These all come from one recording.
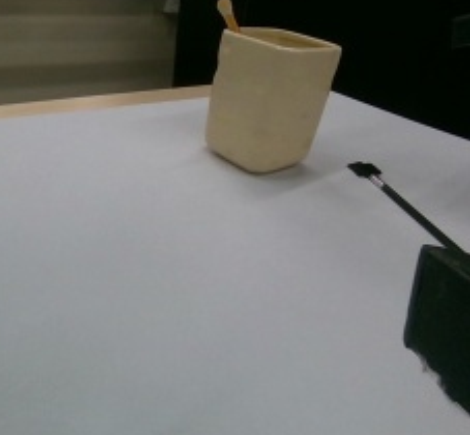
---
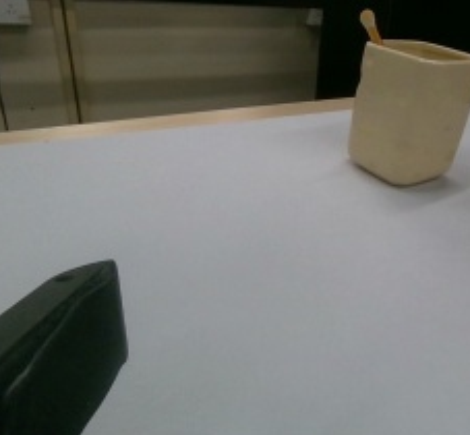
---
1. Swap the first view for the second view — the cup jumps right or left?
Right.
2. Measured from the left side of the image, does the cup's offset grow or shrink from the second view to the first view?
Shrink.
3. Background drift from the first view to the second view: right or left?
Right.
